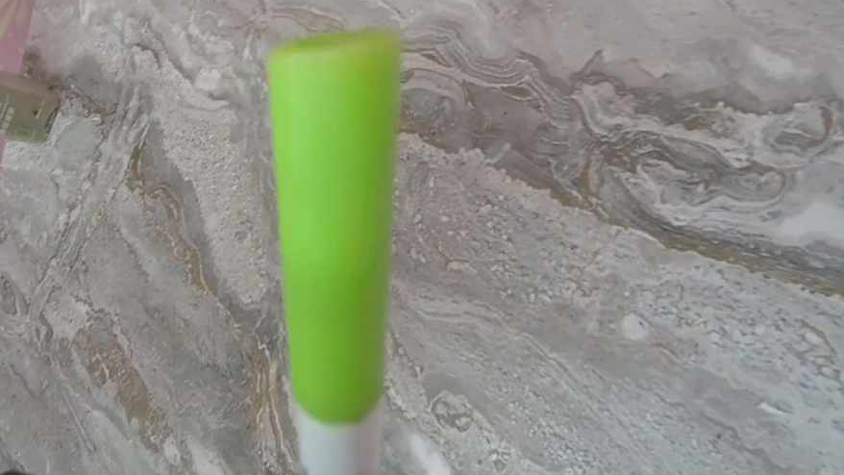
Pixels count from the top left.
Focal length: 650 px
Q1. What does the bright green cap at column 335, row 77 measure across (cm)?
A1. 1.1 cm

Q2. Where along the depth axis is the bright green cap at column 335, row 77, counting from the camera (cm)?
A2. 5.4 cm

